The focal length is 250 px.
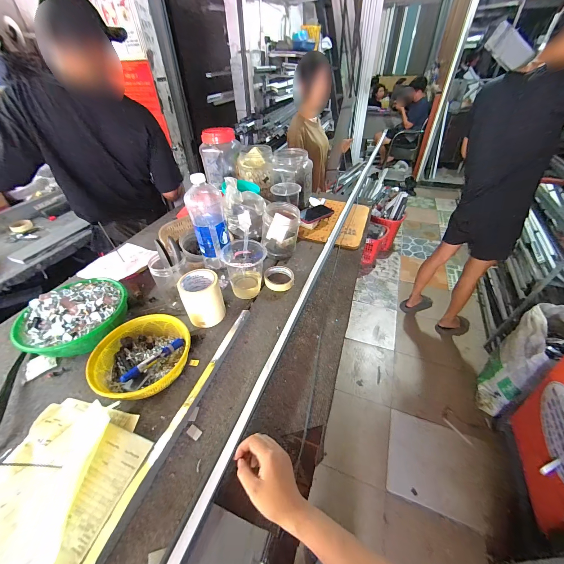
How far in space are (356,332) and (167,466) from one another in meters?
1.88

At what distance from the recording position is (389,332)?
2086 mm

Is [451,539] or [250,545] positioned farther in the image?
[451,539]

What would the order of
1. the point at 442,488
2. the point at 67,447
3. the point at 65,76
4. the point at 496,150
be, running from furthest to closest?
the point at 496,150
the point at 442,488
the point at 65,76
the point at 67,447

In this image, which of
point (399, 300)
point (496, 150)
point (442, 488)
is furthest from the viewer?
point (399, 300)

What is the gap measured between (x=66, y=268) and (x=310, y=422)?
1622 millimetres

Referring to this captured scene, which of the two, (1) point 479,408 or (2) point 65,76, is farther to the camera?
(1) point 479,408

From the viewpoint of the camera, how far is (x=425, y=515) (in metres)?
1.22

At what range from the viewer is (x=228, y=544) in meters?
0.35

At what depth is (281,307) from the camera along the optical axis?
70.7 centimetres

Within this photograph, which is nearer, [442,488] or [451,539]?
[451,539]

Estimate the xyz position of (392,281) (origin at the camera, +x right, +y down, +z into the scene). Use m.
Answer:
(1.164, -0.009, 2.686)

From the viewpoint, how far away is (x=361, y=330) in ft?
6.97

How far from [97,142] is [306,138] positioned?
114.3cm

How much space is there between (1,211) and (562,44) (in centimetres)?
296.2

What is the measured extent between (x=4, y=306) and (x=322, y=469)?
186.4 cm

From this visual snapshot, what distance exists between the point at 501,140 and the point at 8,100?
7.283 ft

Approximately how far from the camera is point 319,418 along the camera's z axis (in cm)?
48.8

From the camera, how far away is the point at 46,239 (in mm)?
1341

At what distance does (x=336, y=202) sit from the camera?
1.20 meters

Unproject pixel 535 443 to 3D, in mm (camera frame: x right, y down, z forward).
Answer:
(1037, 660, 1044)

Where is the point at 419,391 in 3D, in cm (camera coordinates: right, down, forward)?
(91.1, 72.3, 168.5)

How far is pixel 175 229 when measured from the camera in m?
0.86
